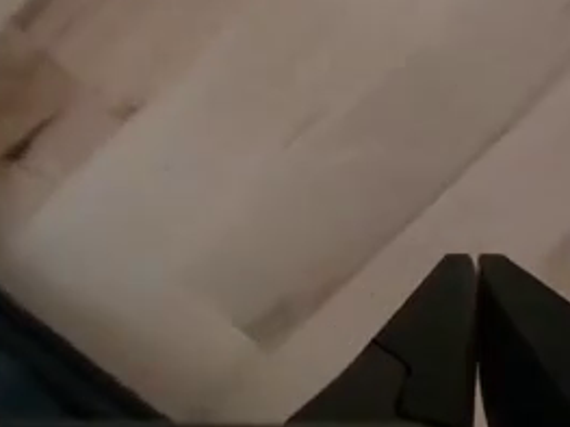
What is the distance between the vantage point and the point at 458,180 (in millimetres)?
252

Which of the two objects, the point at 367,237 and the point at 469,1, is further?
the point at 367,237

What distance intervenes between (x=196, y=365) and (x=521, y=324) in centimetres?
20.9

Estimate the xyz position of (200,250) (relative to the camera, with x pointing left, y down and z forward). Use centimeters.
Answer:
(2.9, 1.3, 25.9)

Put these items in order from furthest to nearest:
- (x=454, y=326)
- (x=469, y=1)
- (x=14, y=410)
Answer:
(x=14, y=410), (x=469, y=1), (x=454, y=326)

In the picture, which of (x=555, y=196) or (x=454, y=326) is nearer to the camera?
(x=454, y=326)

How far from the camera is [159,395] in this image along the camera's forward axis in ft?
0.91

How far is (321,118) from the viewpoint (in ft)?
0.80

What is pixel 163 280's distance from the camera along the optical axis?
0.26 m

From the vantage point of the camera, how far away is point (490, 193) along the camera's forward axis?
25.3 cm

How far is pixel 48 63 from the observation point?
23.7 cm

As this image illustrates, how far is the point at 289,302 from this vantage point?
0.873 feet

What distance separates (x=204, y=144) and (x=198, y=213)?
0.03m

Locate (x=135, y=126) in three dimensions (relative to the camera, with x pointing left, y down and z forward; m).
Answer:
(0.048, -0.029, 0.244)

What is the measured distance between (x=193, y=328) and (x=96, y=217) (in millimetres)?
53

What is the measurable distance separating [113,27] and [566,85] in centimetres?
15.6

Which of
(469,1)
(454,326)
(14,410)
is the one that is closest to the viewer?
(454,326)

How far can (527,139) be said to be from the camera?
24.7cm

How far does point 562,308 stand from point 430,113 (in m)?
0.17

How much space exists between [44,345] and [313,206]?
0.332 feet

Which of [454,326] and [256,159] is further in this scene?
[256,159]

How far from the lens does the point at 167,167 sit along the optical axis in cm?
24.8

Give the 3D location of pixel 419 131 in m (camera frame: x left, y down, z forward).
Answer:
(-0.048, -0.029, 0.245)
